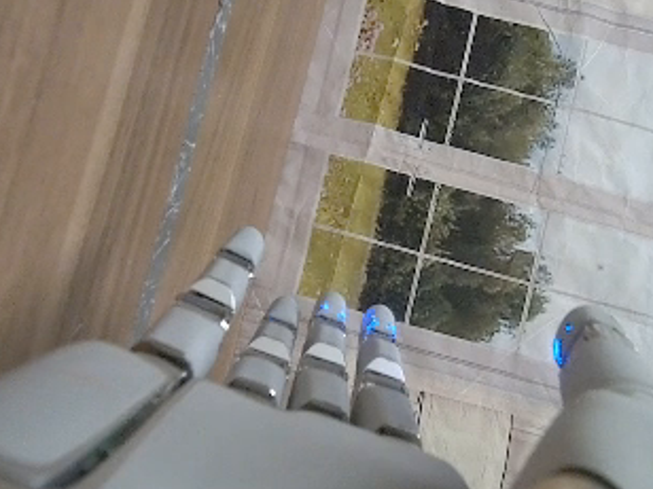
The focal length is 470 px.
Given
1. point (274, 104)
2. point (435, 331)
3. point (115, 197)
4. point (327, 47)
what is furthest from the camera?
point (327, 47)

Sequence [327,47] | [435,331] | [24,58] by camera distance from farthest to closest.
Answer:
[327,47]
[435,331]
[24,58]

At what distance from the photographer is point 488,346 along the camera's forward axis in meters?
0.51

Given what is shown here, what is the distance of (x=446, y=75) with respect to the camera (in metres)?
0.55

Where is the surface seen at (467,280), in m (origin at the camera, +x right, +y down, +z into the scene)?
(0.161, 0.038, 0.519)

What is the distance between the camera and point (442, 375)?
1.657 feet

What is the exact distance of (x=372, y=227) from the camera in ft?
1.75

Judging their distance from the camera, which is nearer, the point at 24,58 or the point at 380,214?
the point at 24,58

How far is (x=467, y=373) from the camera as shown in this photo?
0.50 metres

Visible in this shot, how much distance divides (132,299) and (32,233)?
0.289 ft

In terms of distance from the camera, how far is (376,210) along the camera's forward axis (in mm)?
535

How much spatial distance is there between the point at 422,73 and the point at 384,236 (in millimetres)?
178

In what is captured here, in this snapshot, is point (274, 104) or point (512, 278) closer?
point (274, 104)

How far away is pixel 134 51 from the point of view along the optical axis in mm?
212

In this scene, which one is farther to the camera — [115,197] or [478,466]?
[478,466]

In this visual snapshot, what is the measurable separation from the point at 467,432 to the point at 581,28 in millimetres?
446

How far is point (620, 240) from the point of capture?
512 millimetres

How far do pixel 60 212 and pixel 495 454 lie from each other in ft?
1.56

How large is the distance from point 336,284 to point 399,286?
0.07 metres

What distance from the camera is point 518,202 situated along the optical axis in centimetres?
52.6

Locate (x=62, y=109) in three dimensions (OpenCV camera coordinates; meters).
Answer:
(-0.089, -0.042, 0.177)

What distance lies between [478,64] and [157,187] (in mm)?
424

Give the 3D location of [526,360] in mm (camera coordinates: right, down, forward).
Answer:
(227, 121, 503)
